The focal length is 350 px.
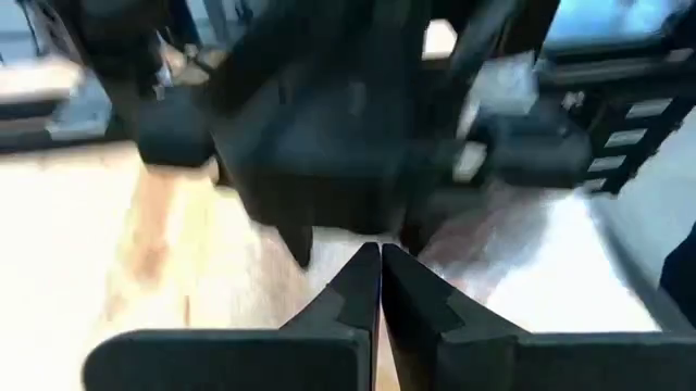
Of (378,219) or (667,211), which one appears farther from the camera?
(667,211)

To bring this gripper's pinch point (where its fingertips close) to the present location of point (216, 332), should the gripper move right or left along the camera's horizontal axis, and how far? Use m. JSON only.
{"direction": "left", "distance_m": 0.024}

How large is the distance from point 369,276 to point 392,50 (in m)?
0.089

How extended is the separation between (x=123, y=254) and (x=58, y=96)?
29.7 cm

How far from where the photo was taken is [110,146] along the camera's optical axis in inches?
14.76

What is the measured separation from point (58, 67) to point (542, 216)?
0.644 m

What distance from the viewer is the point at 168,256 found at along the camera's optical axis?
0.926 ft

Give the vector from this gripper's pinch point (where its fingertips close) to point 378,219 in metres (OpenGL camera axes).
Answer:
(-0.001, 0.012, -0.002)

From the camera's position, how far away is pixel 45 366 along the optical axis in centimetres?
23.1

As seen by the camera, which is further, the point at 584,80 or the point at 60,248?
the point at 584,80

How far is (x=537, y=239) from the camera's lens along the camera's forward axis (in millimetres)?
280

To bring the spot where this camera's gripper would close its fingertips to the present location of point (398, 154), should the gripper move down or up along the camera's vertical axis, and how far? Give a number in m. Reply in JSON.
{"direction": "up", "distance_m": 0.032}

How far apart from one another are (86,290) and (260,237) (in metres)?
0.135

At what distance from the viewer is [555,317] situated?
0.240 meters

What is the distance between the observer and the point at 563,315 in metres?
0.240

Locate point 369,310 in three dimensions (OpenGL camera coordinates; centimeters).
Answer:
(0.3, -2.0, -6.5)

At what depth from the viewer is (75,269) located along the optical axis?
278mm

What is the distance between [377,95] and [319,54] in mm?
28

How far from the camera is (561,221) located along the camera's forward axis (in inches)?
11.42

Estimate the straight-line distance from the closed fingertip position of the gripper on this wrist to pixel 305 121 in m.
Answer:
0.051

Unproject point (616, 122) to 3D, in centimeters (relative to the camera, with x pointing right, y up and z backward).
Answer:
(29.8, 8.6, -39.1)

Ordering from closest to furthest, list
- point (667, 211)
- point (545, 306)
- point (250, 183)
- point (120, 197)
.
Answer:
1. point (250, 183)
2. point (545, 306)
3. point (120, 197)
4. point (667, 211)

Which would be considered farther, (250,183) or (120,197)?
(120,197)

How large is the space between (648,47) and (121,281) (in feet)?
1.880

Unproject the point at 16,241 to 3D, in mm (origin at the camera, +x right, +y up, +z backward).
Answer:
(-285, -36, -297)

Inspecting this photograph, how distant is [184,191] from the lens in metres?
0.328

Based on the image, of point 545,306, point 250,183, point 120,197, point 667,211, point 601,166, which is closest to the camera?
point 250,183
